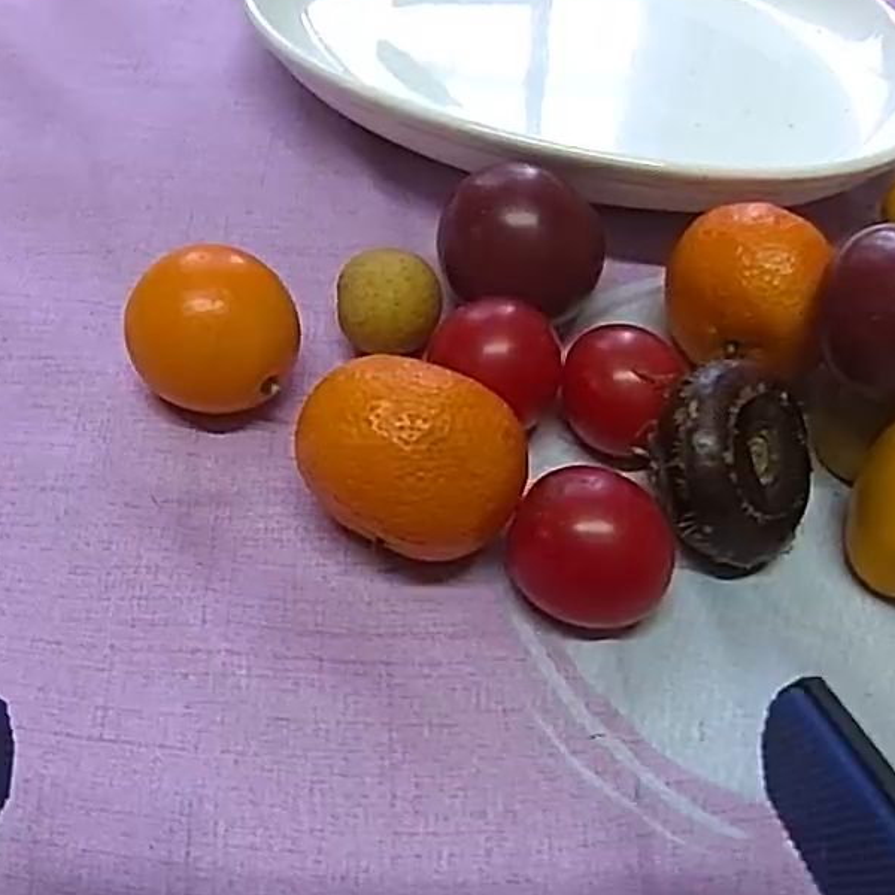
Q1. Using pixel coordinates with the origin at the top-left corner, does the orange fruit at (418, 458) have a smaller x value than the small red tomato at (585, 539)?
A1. yes

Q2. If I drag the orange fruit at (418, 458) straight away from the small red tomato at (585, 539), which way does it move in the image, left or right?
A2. left

